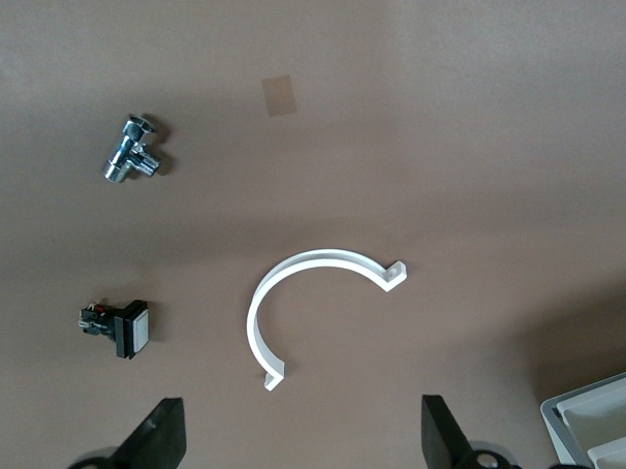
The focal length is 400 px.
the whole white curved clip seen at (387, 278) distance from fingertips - 0.234 meters.
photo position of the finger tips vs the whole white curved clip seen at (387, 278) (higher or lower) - Lower.
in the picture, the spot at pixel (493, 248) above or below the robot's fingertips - Above.
